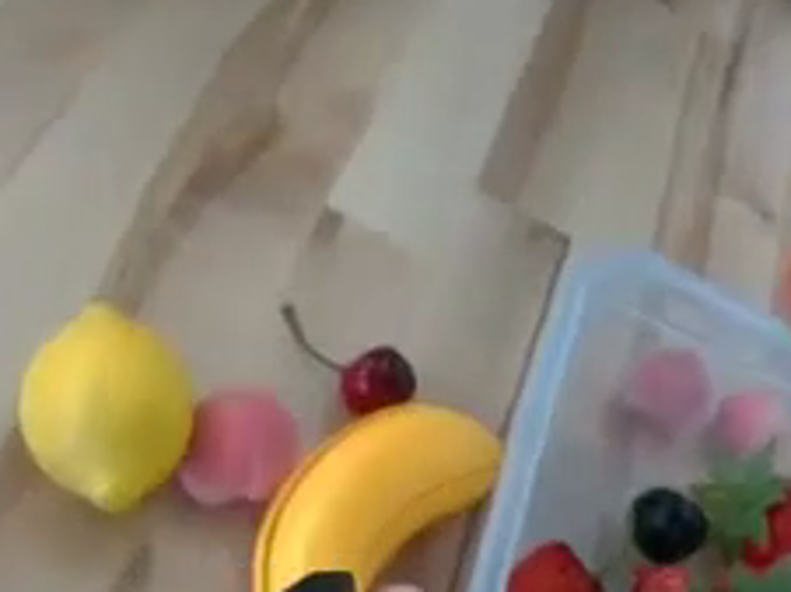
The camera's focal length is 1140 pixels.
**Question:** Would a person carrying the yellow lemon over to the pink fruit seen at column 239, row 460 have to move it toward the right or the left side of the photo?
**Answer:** right

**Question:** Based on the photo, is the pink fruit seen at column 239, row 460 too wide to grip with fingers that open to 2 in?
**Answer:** no

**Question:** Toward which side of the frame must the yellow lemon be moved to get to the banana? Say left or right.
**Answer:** right

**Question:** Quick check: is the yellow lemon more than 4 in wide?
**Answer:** no

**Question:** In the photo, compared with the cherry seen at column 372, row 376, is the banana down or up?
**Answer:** down

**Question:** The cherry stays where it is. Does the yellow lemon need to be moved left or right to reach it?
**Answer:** right

